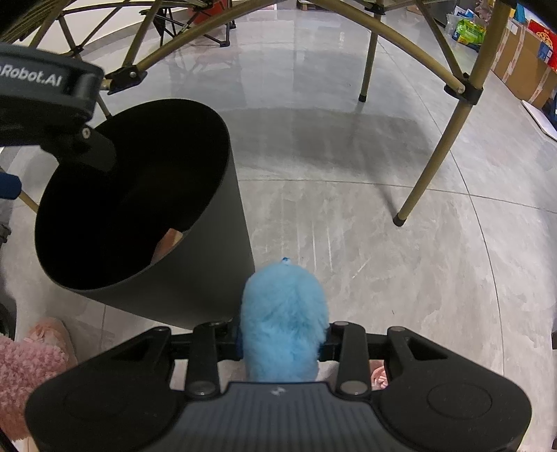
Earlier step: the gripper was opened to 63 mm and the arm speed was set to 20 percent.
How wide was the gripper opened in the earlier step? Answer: The gripper was opened to 63 mm.
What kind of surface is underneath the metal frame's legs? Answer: A shiny tiled floor
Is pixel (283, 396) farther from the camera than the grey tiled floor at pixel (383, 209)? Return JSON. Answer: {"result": false}
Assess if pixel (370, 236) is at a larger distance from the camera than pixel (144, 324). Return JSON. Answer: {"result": true}
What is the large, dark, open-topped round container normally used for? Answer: Holding rubbish or other items
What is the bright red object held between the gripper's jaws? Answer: The object between the gripper's jaws is light blue, not red, and looks like a rounded, crumpled bundle.
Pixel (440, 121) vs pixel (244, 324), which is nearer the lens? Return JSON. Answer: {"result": "pixel (244, 324)"}
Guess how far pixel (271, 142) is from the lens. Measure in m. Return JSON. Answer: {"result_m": 0.57}
